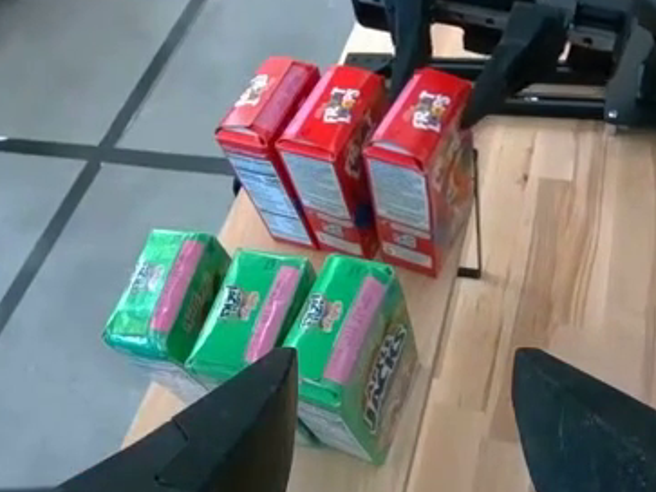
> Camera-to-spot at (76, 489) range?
About 0.2 ft from the camera.
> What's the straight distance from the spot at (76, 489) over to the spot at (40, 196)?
Looks like 7.6 ft.
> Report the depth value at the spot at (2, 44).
Maybe 9.2 ft.
